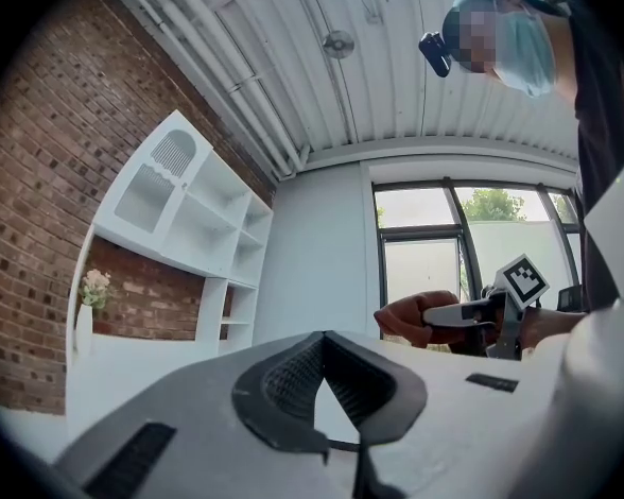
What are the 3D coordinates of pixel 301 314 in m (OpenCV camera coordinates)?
(-0.089, 0.559, 1.310)

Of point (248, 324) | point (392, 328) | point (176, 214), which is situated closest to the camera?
point (392, 328)

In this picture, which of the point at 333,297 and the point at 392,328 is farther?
the point at 333,297

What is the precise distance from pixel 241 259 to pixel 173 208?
74.2 cm

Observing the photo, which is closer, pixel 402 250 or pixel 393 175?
pixel 402 250

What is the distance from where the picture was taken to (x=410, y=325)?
0.206 metres

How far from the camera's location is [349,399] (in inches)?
2.82

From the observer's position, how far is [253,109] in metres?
1.131

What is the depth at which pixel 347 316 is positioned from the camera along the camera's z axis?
3.847 ft

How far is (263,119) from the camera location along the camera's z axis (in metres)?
1.249

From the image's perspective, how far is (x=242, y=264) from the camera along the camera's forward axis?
1.265m

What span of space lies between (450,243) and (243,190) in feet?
6.599

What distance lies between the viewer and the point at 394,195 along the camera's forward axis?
1.798 meters

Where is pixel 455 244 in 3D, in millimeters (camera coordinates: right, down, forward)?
(1498, -58, 1321)

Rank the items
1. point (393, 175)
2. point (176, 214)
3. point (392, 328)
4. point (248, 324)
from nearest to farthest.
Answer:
point (392, 328) → point (176, 214) → point (248, 324) → point (393, 175)

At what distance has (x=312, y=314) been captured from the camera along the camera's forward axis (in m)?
1.278

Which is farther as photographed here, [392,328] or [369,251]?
[369,251]

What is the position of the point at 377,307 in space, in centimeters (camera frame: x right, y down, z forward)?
(49.0, 43.8, 111.0)

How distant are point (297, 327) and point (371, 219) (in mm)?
1166

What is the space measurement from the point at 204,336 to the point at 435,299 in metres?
1.151

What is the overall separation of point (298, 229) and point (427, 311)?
1521 mm

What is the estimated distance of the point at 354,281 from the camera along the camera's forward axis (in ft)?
4.118

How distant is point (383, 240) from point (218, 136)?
1875 millimetres
